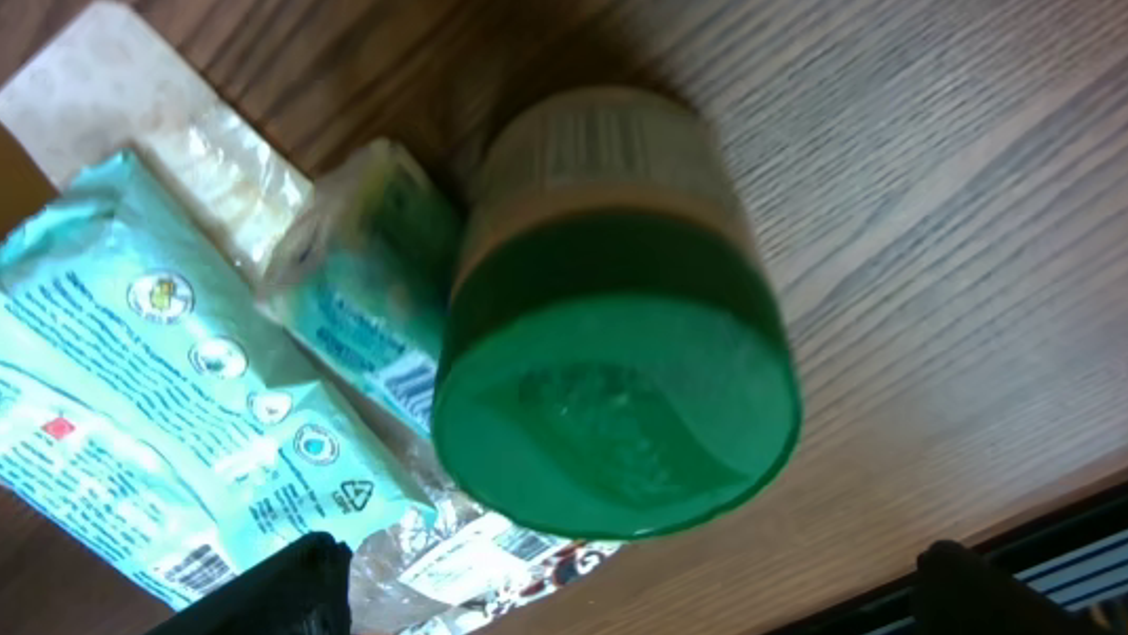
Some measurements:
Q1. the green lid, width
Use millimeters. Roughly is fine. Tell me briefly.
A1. I'd say 58 millimetres.

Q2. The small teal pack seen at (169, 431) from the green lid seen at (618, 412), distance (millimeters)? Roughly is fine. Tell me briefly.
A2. About 133 millimetres apart.

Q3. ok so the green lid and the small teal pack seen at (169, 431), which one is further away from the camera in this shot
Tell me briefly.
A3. The small teal pack lies farther out.

